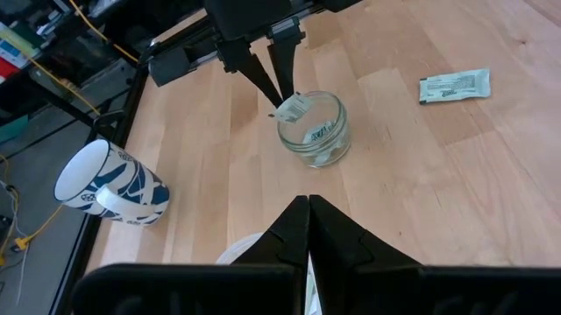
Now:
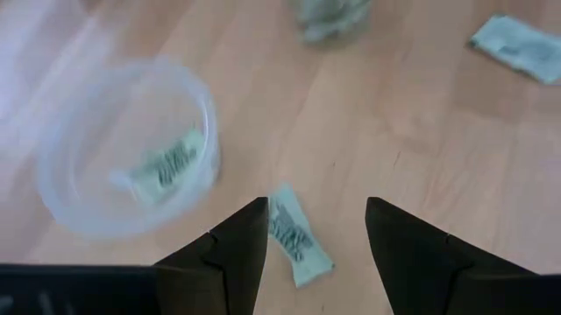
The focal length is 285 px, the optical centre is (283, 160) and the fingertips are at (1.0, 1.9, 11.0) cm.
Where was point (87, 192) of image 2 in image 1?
out of view
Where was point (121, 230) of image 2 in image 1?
out of view
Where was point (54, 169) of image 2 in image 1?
out of view
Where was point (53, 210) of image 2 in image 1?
out of view
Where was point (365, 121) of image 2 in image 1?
[396, 188]
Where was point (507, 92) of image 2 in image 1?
[470, 114]
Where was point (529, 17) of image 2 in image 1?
[443, 69]
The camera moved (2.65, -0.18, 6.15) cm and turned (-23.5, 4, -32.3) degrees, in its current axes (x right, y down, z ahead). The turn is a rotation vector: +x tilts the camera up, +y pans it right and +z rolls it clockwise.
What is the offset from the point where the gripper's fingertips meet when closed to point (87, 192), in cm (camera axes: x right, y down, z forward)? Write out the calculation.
In image 1: out of view, so can't triangulate
Depth ≈ 18.4 cm
Right of the camera = (x − centre x) × depth ÷ focal length = (87 − 283) × 18.4 ÷ 285 = -12.7 cm
Down from the camera = (y − centre y) × depth ÷ focal length = (192 − 160) × 18.4 ÷ 285 = 2.1 cm
From the fingertips = (right, down, depth) − fingertips = (-12.7, 2.1, 18.4) − (1.0, 1.9, 11.0) = (-13.7, 0.2, 7.4) cm
Between the fingers? no
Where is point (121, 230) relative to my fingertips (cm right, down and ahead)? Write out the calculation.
In image 1: out of view, so can't triangulate
Depth ≈ 14.6 cm
Right of the camera = (x − centre x) × depth ÷ focal length = (121 − 283) × 14.6 ÷ 285 = -8.3 cm
Down from the camera = (y − centre y) × depth ÷ focal length = (230 − 160) × 14.6 ÷ 285 = 3.6 cm
From the fingertips = (right, down, depth) − fingertips = (-8.3, 3.6, 14.6) − (1.0, 1.9, 11.0) = (-9.3, 1.7, 3.6) cm
Between the fingers? no
